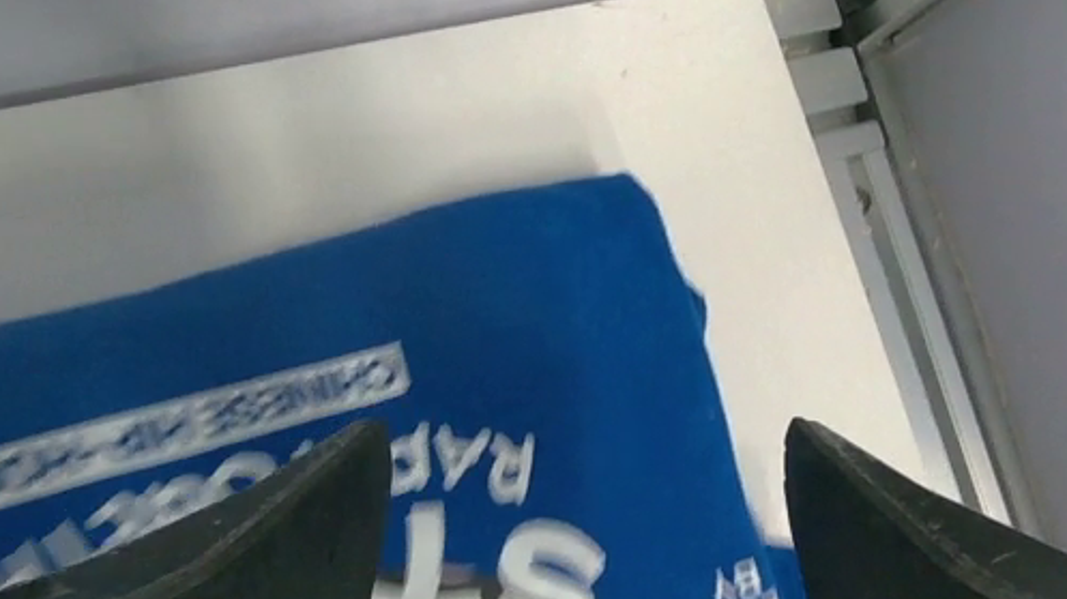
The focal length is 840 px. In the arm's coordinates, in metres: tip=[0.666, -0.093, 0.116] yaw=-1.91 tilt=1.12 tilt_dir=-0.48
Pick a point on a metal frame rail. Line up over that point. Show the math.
Metal frame rail: at (904, 254)
Going straight down, the gripper lands at: (507, 467)
Gap right in the image ≈ 0.153 m
Gap up in the image ≈ 0.083 m
Image right, in the arm's axes = (cos(yaw), sin(yaw)) = (cos(-1.91), sin(-1.91)) = (-0.333, -0.943)
Image up, in the arm's axes = (-sin(yaw), cos(yaw)) = (0.943, -0.333)
Move = gap right × image right + gap up × image up = 0.153 × (-0.333, -0.943) + 0.083 × (0.943, -0.333) = (0.027, -0.172) m
New position = tip + move = (0.666, -0.093) + (0.027, -0.172) = (0.693, -0.265) m
Distance to move = √(0.027² + (-0.172)²) = 0.174 m
Lined up to begin with (within 0.02 m)? 0.174 ≥ 0.02, so no
